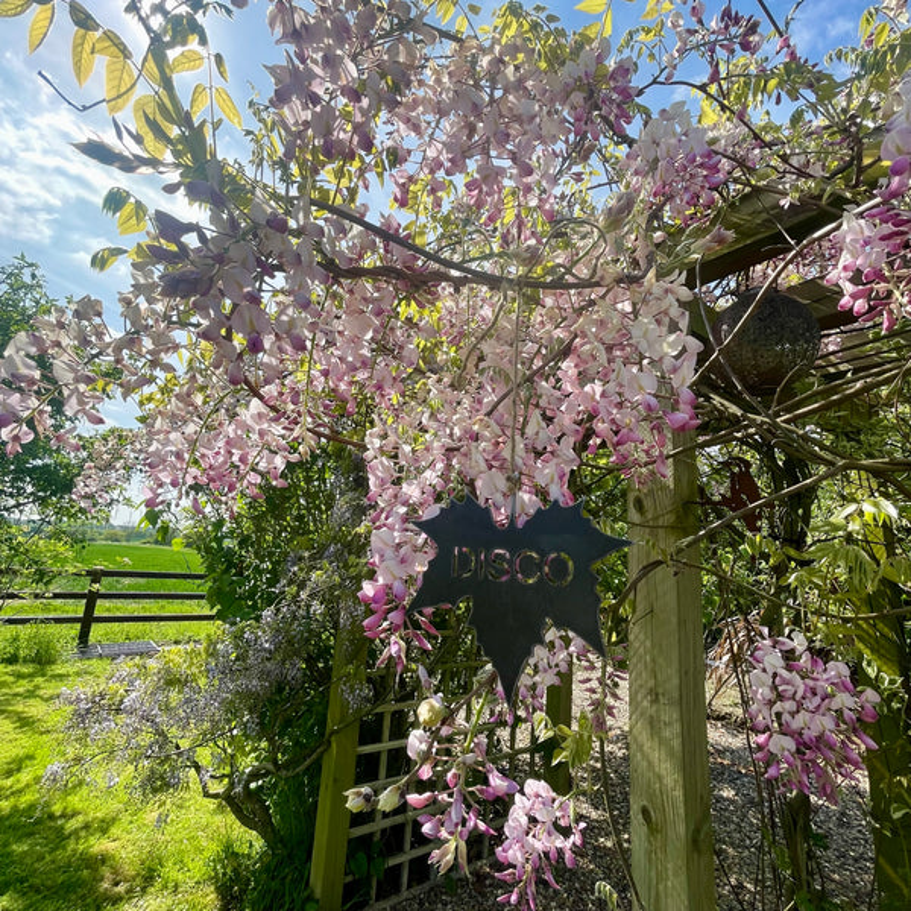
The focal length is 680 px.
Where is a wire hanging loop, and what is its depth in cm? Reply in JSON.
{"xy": [513, 401], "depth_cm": 71.3}
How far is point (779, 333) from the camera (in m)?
1.19
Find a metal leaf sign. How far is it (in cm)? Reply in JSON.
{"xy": [516, 577], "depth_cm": 70.7}
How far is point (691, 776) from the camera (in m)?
0.99
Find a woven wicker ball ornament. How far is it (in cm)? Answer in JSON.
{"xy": [767, 340], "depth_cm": 118.8}
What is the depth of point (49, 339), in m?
0.85
